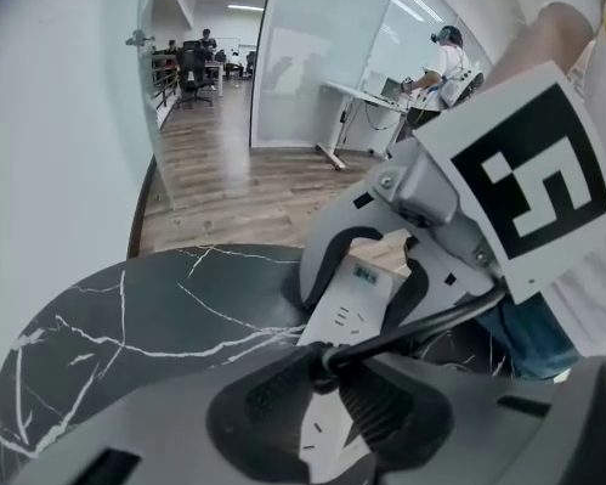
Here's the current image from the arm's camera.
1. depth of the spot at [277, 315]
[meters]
The camera is 0.146 meters from the spot at [277, 315].
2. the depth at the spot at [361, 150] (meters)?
The depth is 2.313 meters.
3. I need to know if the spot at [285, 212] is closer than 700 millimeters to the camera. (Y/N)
N
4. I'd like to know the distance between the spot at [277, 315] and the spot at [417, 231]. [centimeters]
roughly 12.2 centimeters
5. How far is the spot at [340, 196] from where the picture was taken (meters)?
0.104 meters from the camera.
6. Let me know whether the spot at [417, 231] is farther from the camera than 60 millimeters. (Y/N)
Y
